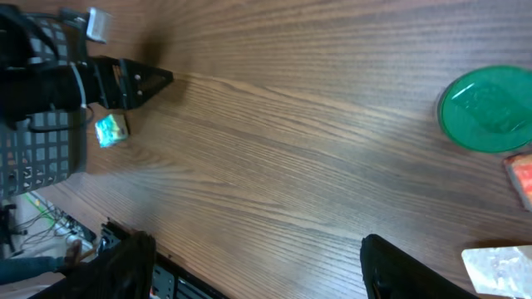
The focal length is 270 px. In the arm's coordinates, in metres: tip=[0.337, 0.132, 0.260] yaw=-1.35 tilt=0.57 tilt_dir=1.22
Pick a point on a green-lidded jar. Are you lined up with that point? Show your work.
Green-lidded jar: pixel (485, 105)
Going straight down, the gripper lands at: (368, 153)
Gap right in the picture ≈ 0.092 m
Gap up in the picture ≈ 0.054 m
Picture right, in the arm's axes = (cos(yaw), sin(yaw)) = (cos(-1.35), sin(-1.35)) = (0.219, -0.976)
Picture up, in the arm's axes = (-sin(yaw), cos(yaw)) = (0.976, 0.219)
Move = gap right · picture right + gap up · picture up = 0.092 · (0.219, -0.976) + 0.054 · (0.976, 0.219) = (0.073, -0.078) m
New position = tip + move = (0.337, 0.132) + (0.073, -0.078) = (0.410, 0.054) m
Distance to move = √(0.073² + (-0.078)²) = 0.107 m
Lined up (within 0.02 m)? 0.107 ≥ 0.02, so no
